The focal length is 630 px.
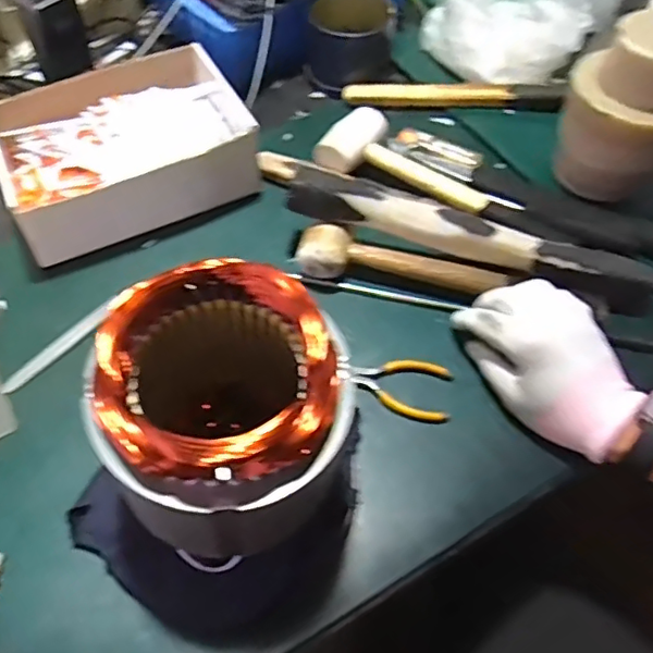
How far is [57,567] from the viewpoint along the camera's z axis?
0.436 metres

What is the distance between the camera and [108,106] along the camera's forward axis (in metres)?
0.665

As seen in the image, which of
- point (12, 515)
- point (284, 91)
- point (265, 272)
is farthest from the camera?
point (284, 91)

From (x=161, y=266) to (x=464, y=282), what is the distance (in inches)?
11.20

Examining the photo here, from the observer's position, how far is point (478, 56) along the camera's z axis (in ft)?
2.440

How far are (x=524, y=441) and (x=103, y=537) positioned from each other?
13.01 inches

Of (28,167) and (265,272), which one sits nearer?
(265,272)

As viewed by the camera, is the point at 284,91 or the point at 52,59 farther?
the point at 284,91

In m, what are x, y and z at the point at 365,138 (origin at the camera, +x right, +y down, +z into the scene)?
(0.039, -0.200, 0.677)

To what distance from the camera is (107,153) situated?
62.9 cm

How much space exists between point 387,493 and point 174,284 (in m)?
0.236

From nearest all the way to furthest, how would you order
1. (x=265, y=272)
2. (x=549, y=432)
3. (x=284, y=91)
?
(x=265, y=272) → (x=549, y=432) → (x=284, y=91)

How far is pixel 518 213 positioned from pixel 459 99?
0.188 meters

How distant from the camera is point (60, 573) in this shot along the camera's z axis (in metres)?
0.436

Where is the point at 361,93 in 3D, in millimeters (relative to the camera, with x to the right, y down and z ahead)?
(38, -268, 731)

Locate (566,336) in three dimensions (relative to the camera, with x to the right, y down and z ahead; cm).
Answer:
(18.1, 0.8, 51.4)

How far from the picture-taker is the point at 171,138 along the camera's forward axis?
65.3cm

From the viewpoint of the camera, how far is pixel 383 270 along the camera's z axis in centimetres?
59.5

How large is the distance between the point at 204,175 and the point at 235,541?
0.342 meters

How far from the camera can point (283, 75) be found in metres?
0.786

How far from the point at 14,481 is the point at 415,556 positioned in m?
0.311

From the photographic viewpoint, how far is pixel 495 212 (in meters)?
0.638

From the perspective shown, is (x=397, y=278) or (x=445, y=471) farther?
(x=397, y=278)
